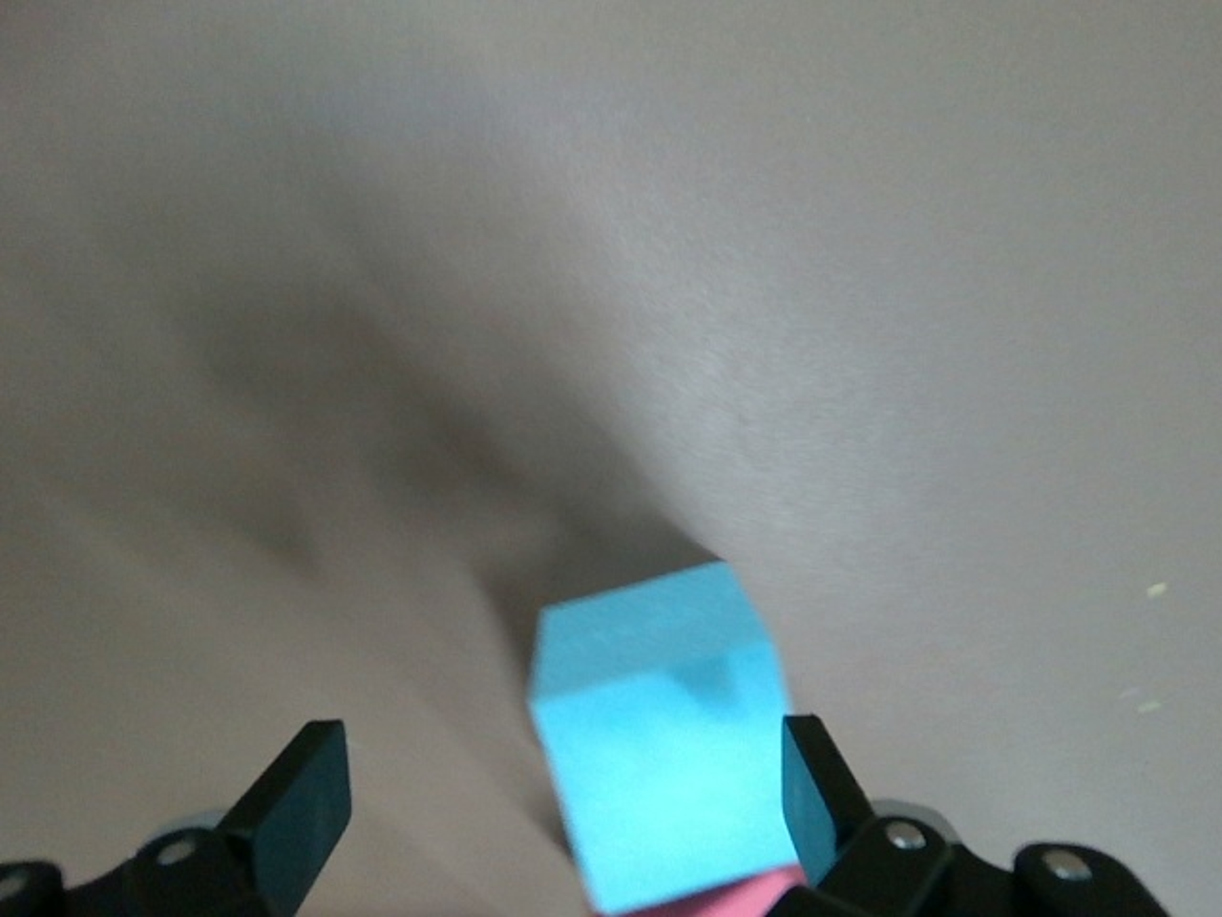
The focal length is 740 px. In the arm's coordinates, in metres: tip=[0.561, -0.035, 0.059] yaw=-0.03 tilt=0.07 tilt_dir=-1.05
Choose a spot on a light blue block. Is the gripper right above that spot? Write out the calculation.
Light blue block: at (659, 702)
Going straight down, the gripper lands at: (567, 708)
Gap right in the picture ≈ 0.022 m
Gap up in the picture ≈ 0.001 m
Picture right, in the arm's axes = (cos(yaw), sin(yaw)) = (cos(-0.03), sin(-0.03)) = (1.000, -0.030)
Picture up, in the arm's axes = (-sin(yaw), cos(yaw)) = (0.030, 1.000)
Move = gap right × picture right + gap up × picture up = 0.022 × (1.000, -0.030) + 0.001 × (0.030, 1.000) = (0.022, 0.000) m
Target = tip + move = (0.561, -0.035) + (0.022, 0.000) = (0.583, -0.035) m
Length of the move = √(0.022² + 0.000²) = 0.022 m
Lined up (within 0.02 m)? 0.022 ≥ 0.02, so no
